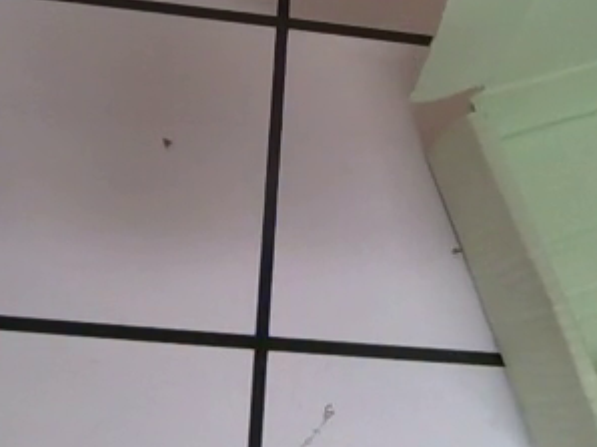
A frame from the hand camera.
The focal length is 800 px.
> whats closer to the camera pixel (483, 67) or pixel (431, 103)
pixel (483, 67)
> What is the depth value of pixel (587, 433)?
8.1 in
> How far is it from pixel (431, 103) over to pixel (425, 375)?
3.2 in
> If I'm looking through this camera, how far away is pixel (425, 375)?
9.4 in
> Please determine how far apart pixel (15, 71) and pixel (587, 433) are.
7.4 in
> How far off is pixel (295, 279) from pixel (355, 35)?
3.2 in
